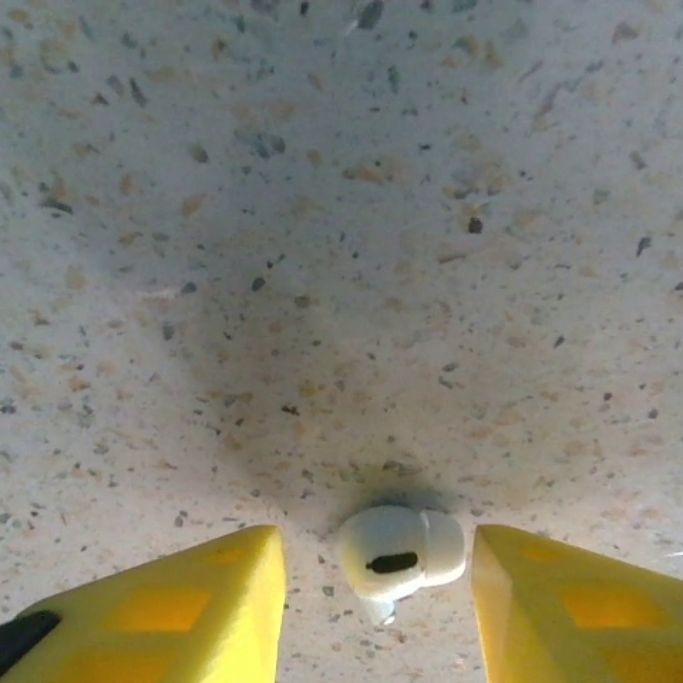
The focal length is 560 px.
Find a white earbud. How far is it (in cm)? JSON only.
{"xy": [399, 551], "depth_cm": 9.2}
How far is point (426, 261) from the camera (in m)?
0.074
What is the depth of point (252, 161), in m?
0.068
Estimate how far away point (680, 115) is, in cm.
6.3
